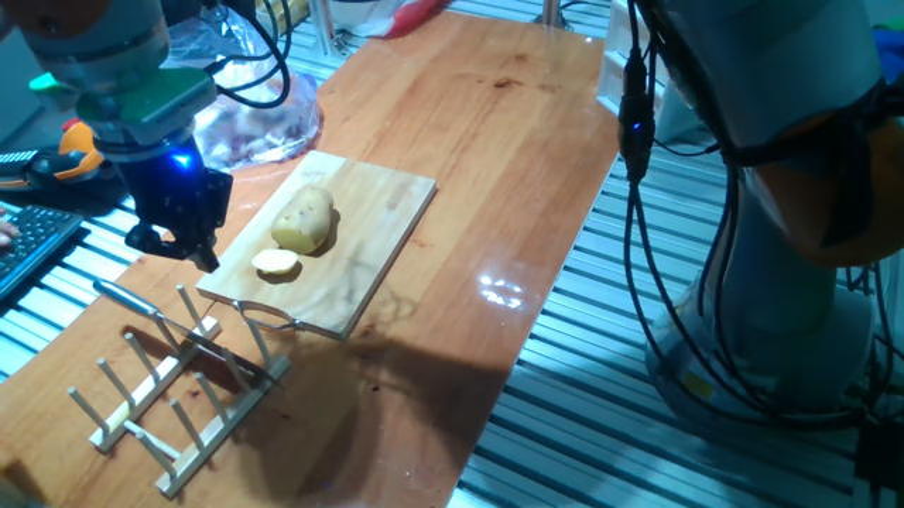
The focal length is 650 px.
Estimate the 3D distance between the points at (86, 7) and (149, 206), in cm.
20.0
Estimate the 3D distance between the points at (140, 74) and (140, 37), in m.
0.030
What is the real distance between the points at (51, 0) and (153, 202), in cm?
20.6
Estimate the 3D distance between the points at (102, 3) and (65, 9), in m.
0.024
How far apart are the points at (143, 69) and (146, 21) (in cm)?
3.9
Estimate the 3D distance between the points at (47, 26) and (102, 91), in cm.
7.1
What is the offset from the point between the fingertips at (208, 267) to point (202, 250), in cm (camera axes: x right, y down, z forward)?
0.5, -1.9, -3.0
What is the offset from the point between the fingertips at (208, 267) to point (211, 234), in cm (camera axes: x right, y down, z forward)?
1.4, -3.5, -2.9
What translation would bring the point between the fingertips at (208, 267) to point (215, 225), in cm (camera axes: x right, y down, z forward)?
1.6, -4.6, -2.3
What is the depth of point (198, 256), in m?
0.692
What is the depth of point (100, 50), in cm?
49.0
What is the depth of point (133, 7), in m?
0.489
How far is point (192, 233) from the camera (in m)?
0.661
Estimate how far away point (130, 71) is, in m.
0.516
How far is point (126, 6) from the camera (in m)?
0.483
